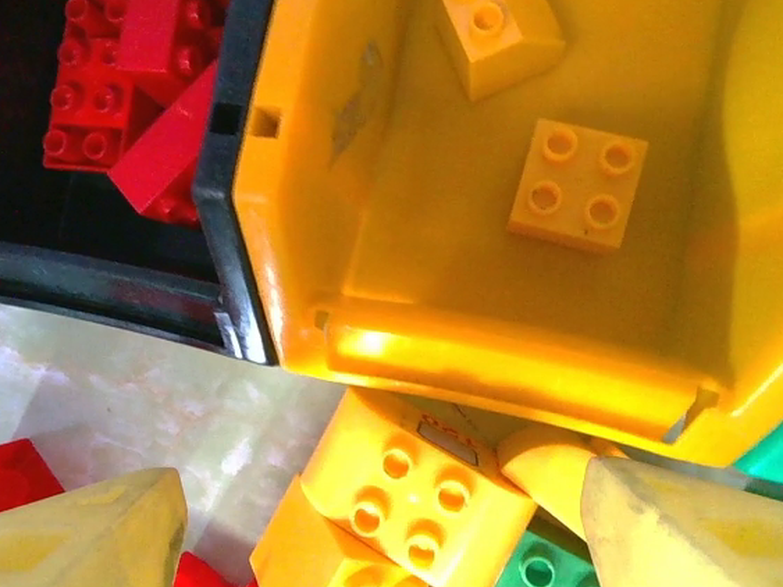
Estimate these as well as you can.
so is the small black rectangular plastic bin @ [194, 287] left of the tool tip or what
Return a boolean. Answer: True
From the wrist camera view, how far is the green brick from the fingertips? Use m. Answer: The distance separating the green brick from the fingertips is 0.087 m.
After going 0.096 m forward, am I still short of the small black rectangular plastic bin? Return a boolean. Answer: False
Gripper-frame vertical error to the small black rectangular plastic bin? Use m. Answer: In the end effector frame, the vertical misalignment between the approach axis and the small black rectangular plastic bin is 0.006 m up.
